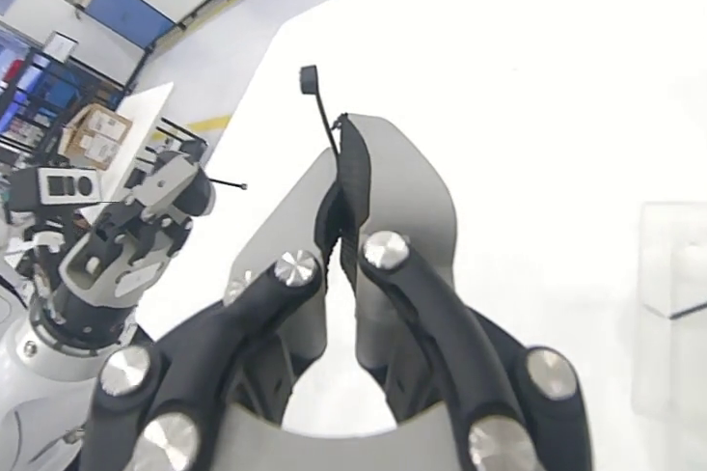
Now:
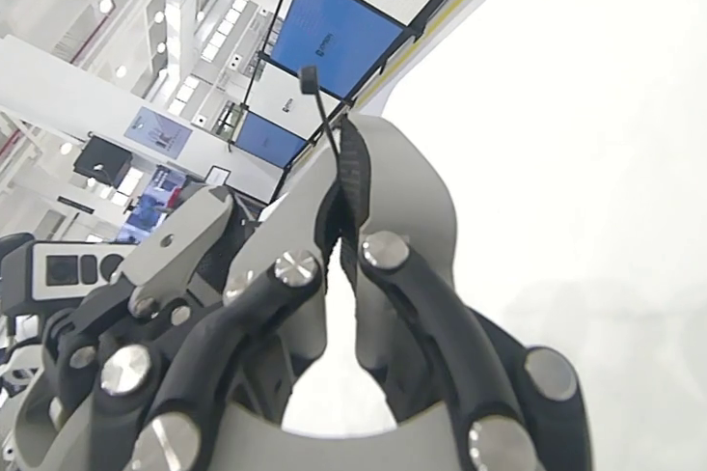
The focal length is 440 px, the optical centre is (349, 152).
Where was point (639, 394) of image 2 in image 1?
hidden
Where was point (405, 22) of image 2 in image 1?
out of view
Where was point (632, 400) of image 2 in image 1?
hidden
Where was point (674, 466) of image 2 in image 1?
hidden
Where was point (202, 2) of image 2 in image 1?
out of view
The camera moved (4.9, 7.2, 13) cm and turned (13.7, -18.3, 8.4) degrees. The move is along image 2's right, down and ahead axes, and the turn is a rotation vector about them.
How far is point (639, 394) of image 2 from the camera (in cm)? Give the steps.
Same point in image 1: hidden, so can't triangulate
Depth by eye ≈ 16.6 cm
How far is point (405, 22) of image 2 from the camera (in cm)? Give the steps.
Same point in image 1: out of view, so can't triangulate
Depth by eye ≈ 311.6 cm
